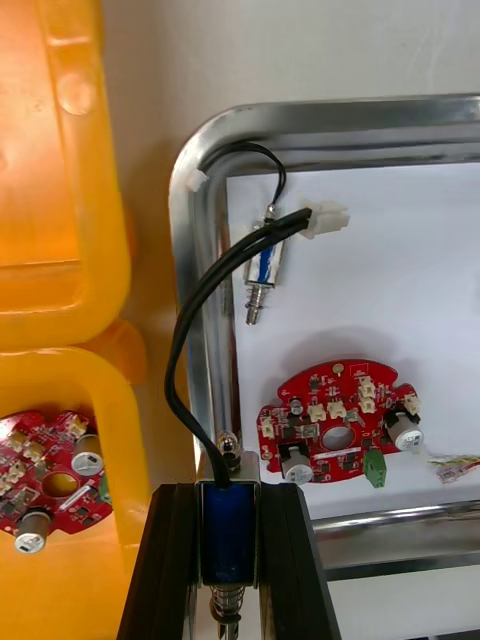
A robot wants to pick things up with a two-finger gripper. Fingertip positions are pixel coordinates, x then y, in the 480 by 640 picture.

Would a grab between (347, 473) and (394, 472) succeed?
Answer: Yes

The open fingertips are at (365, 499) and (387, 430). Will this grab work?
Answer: No

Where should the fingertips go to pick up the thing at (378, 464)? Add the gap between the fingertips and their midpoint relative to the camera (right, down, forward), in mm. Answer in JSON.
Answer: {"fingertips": [[347, 468], [397, 465]], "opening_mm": 31, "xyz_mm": [85, 94, 234]}

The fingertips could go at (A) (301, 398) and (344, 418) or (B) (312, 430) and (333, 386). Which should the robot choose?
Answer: B

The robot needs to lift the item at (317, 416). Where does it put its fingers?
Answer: [[324, 387], [324, 429]]

